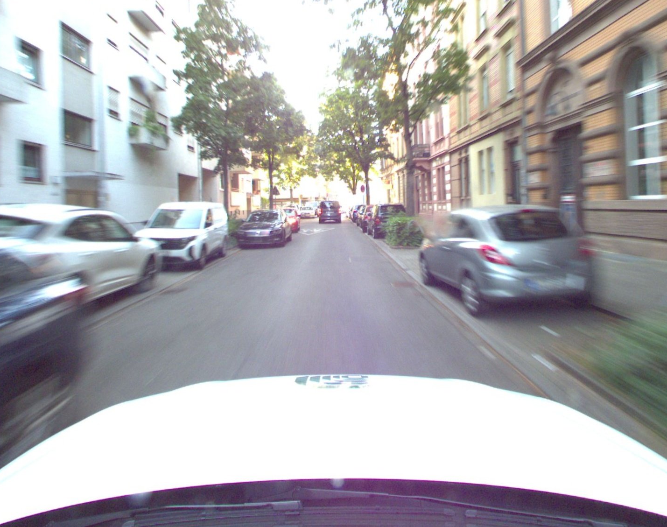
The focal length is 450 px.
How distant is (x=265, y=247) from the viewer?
1827cm

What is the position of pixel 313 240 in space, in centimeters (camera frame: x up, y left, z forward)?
(109, 86, 2059)

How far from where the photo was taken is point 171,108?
2299 centimetres

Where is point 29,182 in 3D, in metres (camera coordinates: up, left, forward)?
(2.28, 8.54, 12.42)

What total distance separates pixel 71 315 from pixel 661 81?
1065cm

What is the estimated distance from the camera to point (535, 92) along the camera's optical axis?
13.9m

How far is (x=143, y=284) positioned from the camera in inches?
350

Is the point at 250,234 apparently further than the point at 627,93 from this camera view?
Yes

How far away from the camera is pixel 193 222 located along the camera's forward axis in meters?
13.7

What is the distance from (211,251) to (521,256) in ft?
30.3

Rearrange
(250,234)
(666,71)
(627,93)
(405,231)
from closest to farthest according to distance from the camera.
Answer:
(666,71) < (627,93) < (405,231) < (250,234)

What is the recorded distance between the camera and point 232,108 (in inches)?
781

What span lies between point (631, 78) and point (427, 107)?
729 centimetres

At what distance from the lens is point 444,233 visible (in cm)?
770

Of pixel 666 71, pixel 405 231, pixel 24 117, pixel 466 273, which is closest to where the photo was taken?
pixel 466 273

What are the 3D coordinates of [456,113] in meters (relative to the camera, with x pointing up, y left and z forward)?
(7.72, -6.41, 22.75)

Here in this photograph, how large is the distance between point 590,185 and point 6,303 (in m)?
12.3

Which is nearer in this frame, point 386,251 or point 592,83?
point 592,83

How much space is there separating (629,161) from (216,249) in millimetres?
10981

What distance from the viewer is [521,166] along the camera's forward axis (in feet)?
50.4

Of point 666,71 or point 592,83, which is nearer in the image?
point 666,71

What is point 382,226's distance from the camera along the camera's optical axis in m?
20.0

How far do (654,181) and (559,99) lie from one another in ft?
14.9
